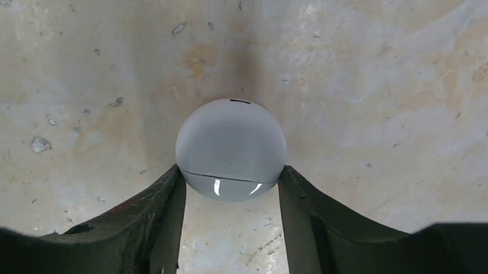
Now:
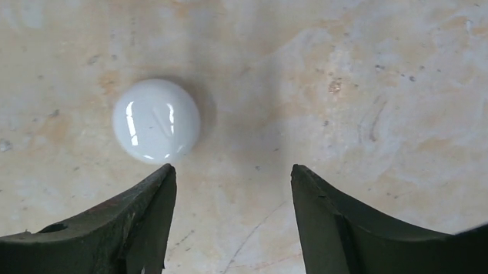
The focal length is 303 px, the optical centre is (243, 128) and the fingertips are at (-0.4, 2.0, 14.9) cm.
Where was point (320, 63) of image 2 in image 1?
[473, 44]
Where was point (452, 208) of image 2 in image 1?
out of view
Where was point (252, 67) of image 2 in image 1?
[393, 46]
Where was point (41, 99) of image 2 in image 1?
[96, 83]
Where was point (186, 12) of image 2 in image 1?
out of view
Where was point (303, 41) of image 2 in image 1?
[462, 15]
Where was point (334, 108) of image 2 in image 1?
[471, 99]
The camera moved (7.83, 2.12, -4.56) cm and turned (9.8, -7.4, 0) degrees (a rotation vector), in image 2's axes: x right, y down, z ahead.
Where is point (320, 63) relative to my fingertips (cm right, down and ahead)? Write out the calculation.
Same point in image 1: (473, 44)
Lens distortion: small
Without the rotation = (473, 44) rotated by (-9.8, 7.4, 0) degrees = (532, 91)
Parallax in x = 532 - 320 = 212 px
Pixels from centre = 532 - 243 = 289 px
Depth = (focal length · move right - pixels from centre · move ahead) / parallax = (303 · 7.83 - 289 · (-4.56)) / 212 = (2372.49 - (-1317.84)) / 212 = 3690.33 / 212 = 17.4 cm
Right of the camera = (x - centre x) · depth / focal length = (320 - 243) · 17.4 / 303 = 4.4 cm
Down from the camera = (y - centre y) · depth / focal length = (63 - 128) · 17.4 / 303 = -3.7 cm
Offset = (right, down, depth) - fingertips = (4.4, -3.7, 17.4) - (-0.4, 2.0, 14.9) = (4.8, -5.7, 2.5) cm
Between the fingers? no
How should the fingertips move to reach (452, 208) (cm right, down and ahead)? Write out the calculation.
Same point in image 1: out of view, so can't triangulate
Estimated depth ≈ 19.4 cm
Right of the camera ≈ 13.6 cm
Down from the camera ≈ 5.2 cm
Offset = (right, down, depth) - fingertips = (13.6, 5.2, 19.4) - (-0.4, 2.0, 14.9) = (14.0, 3.2, 4.5) cm
Between the fingers? no
